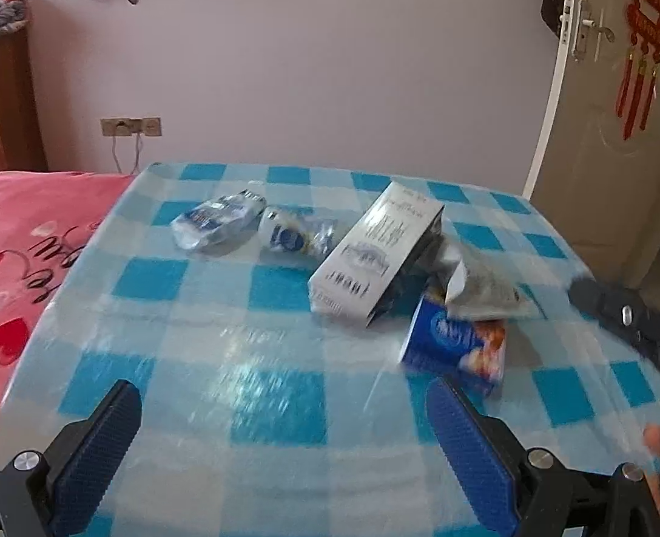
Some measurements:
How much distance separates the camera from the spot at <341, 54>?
1.264m.
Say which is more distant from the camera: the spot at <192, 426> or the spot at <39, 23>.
The spot at <39, 23>.
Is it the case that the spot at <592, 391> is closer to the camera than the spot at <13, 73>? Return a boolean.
True
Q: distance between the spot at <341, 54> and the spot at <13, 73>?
1.615m.
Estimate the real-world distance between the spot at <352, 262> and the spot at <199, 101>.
1.440m.
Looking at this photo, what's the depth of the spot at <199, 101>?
1.409m.
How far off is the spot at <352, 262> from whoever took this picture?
0.290m.
